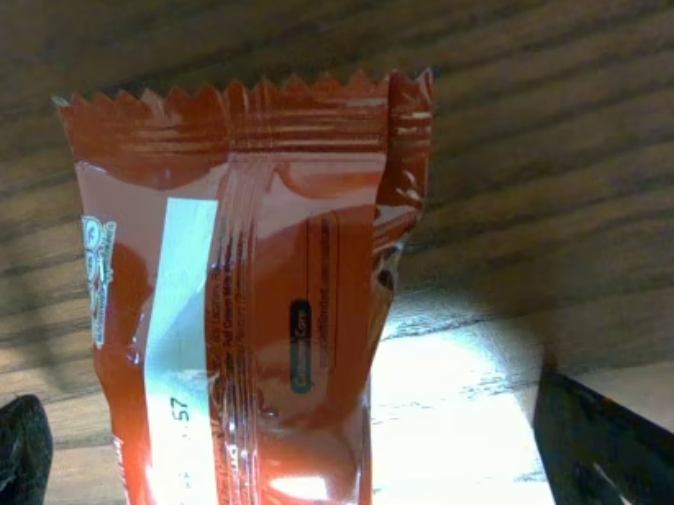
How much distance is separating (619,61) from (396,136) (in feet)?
0.127

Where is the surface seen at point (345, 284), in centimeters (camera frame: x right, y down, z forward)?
(0.1, 0.4, 6.7)

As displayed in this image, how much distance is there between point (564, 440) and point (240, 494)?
0.051m

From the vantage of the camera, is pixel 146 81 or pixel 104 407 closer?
pixel 146 81

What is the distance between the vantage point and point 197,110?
0.066 metres

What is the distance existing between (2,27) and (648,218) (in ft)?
0.345

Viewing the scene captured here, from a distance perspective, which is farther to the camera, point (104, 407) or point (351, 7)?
point (104, 407)

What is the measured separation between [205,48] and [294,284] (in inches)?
1.54

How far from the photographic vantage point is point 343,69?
0.079 m

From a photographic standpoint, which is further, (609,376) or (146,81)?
(609,376)

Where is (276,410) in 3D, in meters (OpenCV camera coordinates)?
(-0.008, 0.021, 0.072)

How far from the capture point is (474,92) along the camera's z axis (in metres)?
0.081

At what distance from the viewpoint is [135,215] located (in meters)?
0.070

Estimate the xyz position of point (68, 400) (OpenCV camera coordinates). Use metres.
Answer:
(-0.054, 0.030, 0.102)

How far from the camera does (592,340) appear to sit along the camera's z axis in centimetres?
9.7

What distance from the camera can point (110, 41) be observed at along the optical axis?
0.253 feet

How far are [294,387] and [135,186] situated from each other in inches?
1.36

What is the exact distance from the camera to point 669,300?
0.094m

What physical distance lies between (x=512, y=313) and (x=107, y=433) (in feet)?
0.269

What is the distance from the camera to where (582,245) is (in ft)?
0.296

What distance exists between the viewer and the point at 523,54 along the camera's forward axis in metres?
0.079
